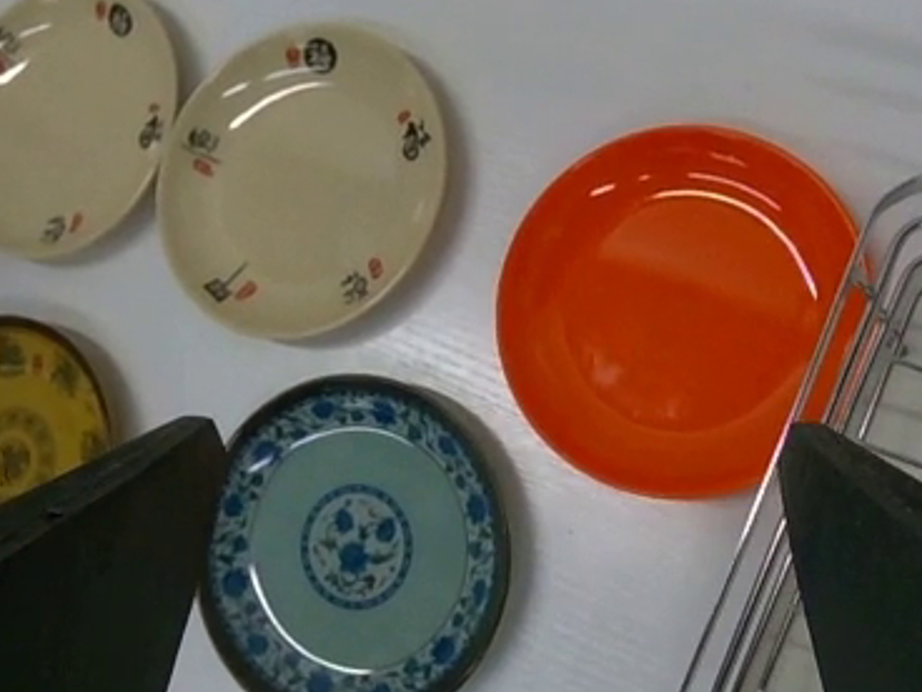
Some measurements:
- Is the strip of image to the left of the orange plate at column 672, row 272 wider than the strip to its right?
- Yes.
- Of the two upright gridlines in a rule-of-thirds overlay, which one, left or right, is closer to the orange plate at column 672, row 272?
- Right.
